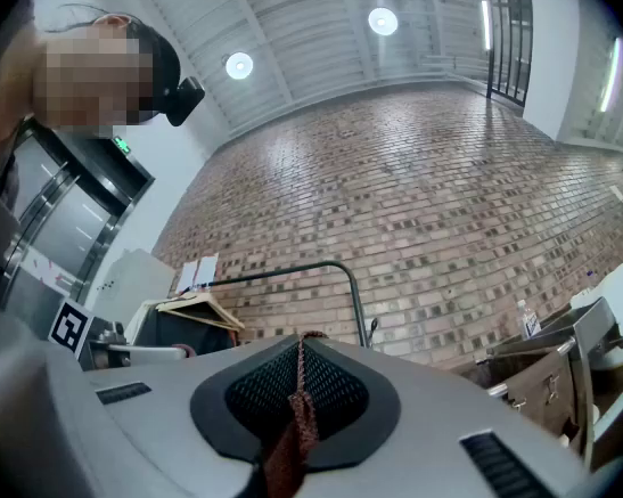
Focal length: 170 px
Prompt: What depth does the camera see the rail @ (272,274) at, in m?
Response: Roughly 1.00 m from the viewpoint.

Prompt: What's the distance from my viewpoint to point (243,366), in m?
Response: Approximately 0.06 m.

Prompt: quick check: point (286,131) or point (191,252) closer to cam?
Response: Point (191,252) is closer.

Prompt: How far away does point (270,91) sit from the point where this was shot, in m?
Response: About 3.03 m.

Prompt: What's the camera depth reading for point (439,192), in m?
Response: 0.95 m from the camera.

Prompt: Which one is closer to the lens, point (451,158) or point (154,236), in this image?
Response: Point (451,158), it seems.

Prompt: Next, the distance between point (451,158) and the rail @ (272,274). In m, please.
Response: Estimated: 1.62 m.

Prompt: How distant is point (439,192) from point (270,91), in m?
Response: 4.21 m

